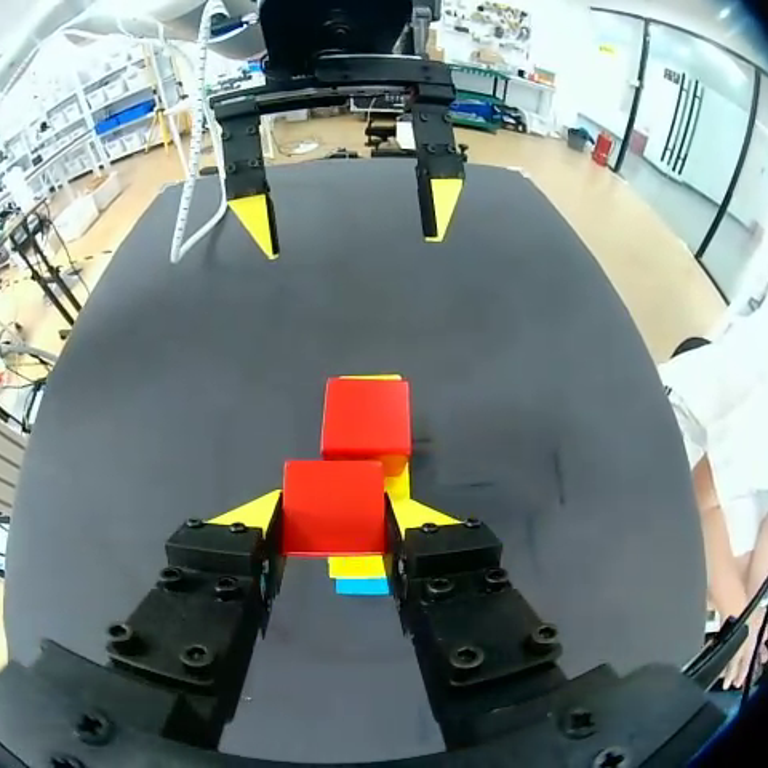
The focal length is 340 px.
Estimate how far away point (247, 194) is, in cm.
15.1
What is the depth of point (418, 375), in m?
0.262
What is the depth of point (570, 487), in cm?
20.1
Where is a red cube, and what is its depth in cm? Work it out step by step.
Position in the image: (365, 420)
Edges: (324, 425), (411, 428)
Apparent size = √((411 − 324)² + (428 − 425)²) = 87 px
Physical size ≈ 3.0 cm
Distance from the camera = focal length × physical size ÷ apparent size = 340 × 3.0 ÷ 87 = 11.7 cm
